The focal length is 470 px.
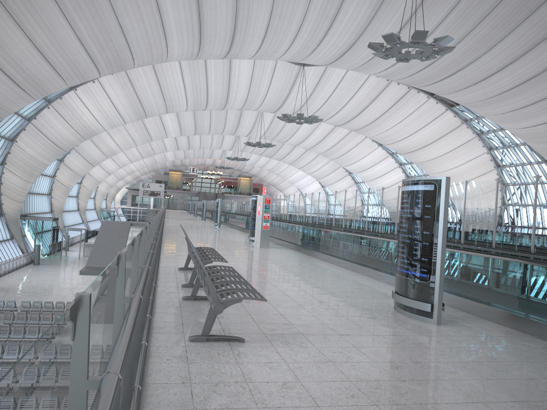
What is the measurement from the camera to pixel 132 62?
2884 cm

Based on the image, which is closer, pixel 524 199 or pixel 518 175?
pixel 524 199

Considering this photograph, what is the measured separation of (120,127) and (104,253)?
121 feet

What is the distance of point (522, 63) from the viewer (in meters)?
29.5

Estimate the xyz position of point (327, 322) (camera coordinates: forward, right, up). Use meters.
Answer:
(5.72, 0.65, -1.42)

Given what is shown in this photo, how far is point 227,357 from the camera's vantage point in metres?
4.11

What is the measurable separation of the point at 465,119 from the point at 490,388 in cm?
4636

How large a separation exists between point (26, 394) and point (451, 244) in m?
9.90

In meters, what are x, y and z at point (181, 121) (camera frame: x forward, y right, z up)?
(60.85, -11.77, 10.74)

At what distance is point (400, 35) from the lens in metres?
28.5

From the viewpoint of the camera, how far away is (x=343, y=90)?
44644 millimetres

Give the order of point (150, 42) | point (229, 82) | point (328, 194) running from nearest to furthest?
point (328, 194), point (150, 42), point (229, 82)

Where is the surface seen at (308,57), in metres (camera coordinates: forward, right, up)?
(32.51, 2.40, 10.10)

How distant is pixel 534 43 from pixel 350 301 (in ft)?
90.4

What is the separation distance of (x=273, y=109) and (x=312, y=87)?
6276 millimetres

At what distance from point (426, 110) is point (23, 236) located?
40995 mm

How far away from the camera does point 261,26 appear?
27.3 meters

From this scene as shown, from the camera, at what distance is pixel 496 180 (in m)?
8.96

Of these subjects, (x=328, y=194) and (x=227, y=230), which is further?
(x=227, y=230)

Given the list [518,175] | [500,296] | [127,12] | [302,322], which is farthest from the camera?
[518,175]

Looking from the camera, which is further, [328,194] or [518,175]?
[518,175]

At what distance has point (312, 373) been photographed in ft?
12.6

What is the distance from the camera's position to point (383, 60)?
31.6 meters
